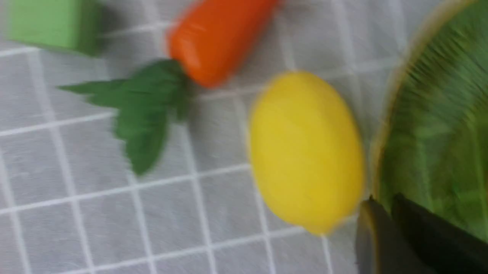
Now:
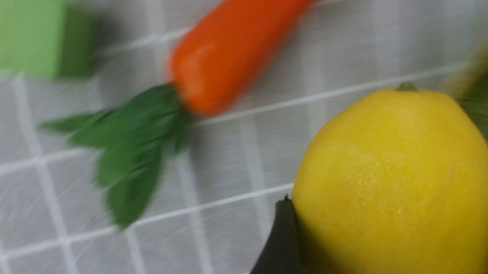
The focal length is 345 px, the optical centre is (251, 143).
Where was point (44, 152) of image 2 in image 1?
[57, 118]
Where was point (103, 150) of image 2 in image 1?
[117, 110]
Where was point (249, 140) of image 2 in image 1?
[239, 117]
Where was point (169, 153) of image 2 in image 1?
[173, 120]
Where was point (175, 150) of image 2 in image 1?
[177, 118]
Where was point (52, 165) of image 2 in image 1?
[64, 131]
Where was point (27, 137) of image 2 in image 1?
[42, 105]
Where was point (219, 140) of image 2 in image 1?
[213, 117]
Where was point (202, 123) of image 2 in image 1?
[199, 101]
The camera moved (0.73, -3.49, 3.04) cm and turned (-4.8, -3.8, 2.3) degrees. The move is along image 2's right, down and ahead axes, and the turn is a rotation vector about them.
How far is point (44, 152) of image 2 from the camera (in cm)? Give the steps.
Match in image 1: (57, 118)
Lens distortion: small
Corrected for the turn = (57, 118) rotated by (4.8, 3.8, -2.3) degrees = (83, 97)
Shift in y = 97 − 152 = -55 px
Pixels from centre = 97 − 143 = -46 px
Depth = (focal length × move down − pixels from centre × move ahead) ÷ shift = (345 × (-3.49) − (-46) × 3.04) ÷ (-55) = (-1204.05 − (-139.84)) ÷ (-55) = -1064.21 ÷ (-55) = 19.3 cm
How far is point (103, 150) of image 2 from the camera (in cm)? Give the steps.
Match in image 1: (117, 110)
Lens distortion: small
Corrected for the turn = (117, 110) rotated by (4.8, 3.8, -2.3) degrees = (140, 87)
Shift in y = 87 − 150 = -63 px
Pixels from centre = 87 − 143 = -56 px
Depth = (focal length × move down − pixels from centre × move ahead) ÷ shift = (345 × (-3.49) − (-56) × 3.04) ÷ (-63) = (-1204.05 − (-170.24)) ÷ (-63) = -1033.81 ÷ (-63) = 16.4 cm
